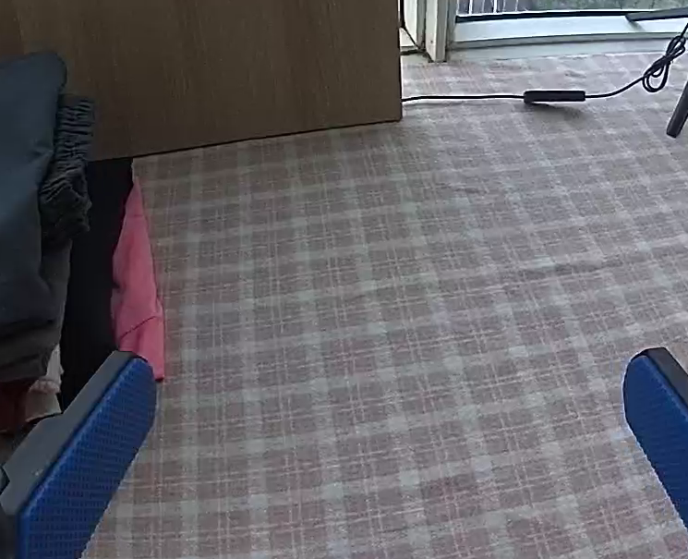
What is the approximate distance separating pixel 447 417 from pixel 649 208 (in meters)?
0.281

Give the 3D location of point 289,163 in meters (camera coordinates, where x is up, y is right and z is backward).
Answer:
(0.111, -0.053, -0.537)

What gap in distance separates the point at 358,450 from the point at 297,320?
11.3 centimetres

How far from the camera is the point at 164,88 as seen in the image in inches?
20.31

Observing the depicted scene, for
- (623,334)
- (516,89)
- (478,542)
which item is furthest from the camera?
(516,89)

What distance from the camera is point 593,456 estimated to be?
1.110 ft

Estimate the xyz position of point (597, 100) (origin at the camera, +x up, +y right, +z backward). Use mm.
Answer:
(196, 286, -573)

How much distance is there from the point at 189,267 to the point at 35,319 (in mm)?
189

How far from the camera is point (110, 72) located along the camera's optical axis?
1.632 ft

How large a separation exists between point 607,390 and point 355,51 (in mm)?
378

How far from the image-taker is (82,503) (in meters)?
0.084

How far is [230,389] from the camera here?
39.2 cm

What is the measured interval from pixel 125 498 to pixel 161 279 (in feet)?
0.613

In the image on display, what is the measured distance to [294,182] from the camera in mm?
520

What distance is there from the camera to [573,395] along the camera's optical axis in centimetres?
36.7

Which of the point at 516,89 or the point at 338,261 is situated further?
the point at 516,89

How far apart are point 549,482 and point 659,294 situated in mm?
188

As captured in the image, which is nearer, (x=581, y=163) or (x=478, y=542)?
(x=478, y=542)

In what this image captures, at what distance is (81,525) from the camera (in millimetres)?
83

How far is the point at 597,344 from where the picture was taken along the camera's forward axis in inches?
15.40

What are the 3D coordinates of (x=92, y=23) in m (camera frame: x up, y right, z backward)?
(0.232, -0.245, -0.463)

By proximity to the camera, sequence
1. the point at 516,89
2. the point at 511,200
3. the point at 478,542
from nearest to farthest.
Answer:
the point at 478,542 → the point at 511,200 → the point at 516,89
